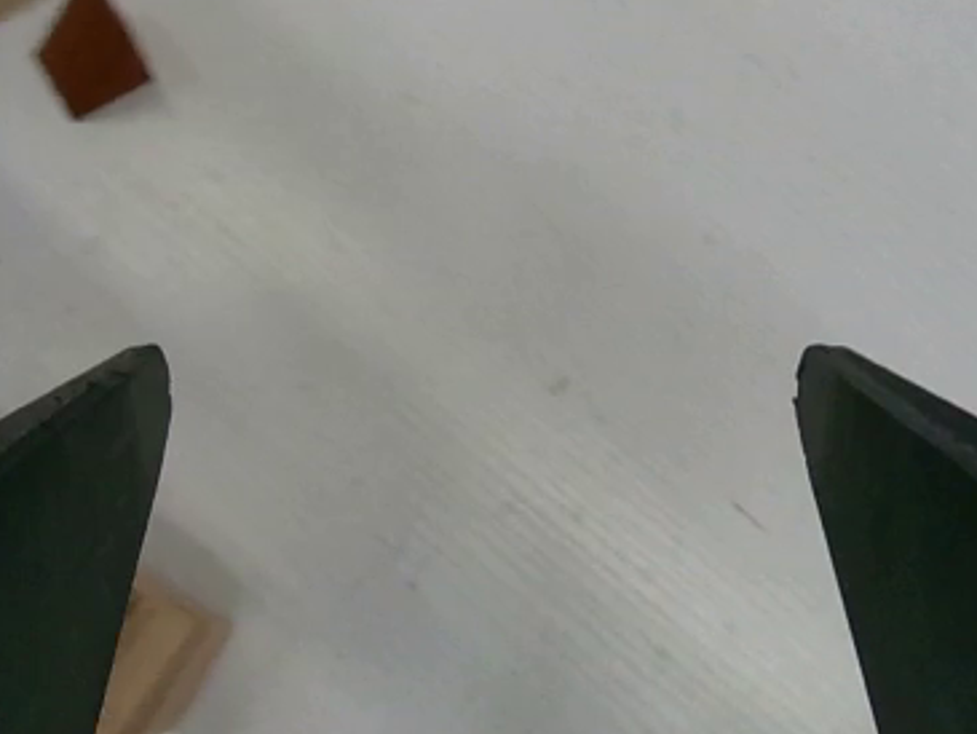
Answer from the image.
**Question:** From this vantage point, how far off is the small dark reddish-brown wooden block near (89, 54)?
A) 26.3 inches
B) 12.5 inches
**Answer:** B) 12.5 inches

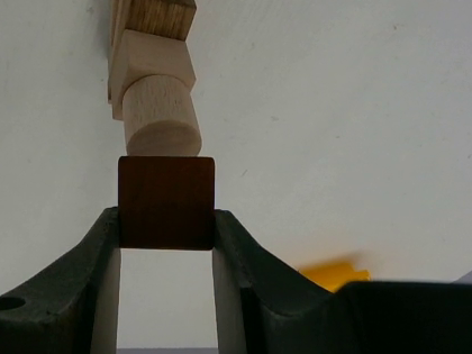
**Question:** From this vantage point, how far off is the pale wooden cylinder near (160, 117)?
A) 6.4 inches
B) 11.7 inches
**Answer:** A) 6.4 inches

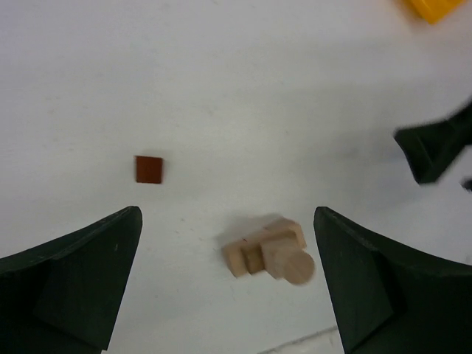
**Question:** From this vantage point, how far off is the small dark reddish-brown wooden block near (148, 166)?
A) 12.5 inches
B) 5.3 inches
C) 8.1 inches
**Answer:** A) 12.5 inches

